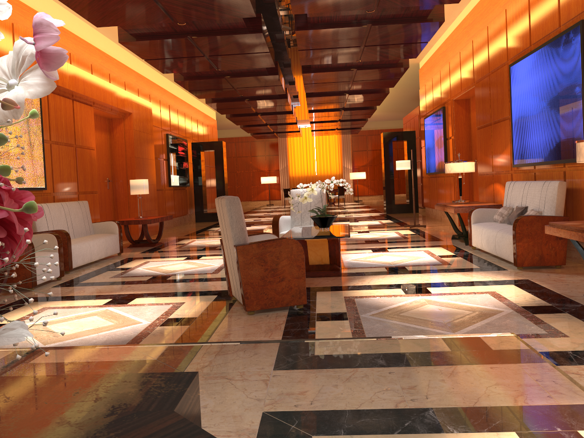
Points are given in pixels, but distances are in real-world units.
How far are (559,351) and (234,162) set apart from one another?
24995 millimetres

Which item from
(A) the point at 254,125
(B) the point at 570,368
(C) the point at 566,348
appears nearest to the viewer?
(B) the point at 570,368

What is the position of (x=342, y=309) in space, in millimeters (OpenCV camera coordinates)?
(412, 902, 4120)

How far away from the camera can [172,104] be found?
14.6 metres

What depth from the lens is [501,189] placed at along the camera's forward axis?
7843 millimetres

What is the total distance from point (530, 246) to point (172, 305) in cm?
373

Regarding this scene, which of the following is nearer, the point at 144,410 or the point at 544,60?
the point at 144,410

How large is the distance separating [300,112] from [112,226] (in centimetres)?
1465

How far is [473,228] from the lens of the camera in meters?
6.94

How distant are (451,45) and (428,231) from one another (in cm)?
390

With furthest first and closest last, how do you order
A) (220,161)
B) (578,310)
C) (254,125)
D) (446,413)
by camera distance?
(254,125)
(220,161)
(578,310)
(446,413)

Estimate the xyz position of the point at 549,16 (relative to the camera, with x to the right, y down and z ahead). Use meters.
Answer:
(3.06, -2.16, 6.00)

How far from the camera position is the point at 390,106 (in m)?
21.7

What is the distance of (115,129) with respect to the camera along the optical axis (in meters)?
10.9

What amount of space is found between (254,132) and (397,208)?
25.6ft

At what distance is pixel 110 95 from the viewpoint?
32.0 ft

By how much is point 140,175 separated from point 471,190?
714cm

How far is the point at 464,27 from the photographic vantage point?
945 centimetres

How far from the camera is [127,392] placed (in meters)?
0.73

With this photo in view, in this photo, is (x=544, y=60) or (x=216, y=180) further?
(x=216, y=180)

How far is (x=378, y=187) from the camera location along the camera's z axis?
88.3 ft

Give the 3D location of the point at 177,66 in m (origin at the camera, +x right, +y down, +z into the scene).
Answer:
(-2.09, -2.40, 9.18)

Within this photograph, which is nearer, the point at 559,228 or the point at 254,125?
the point at 559,228
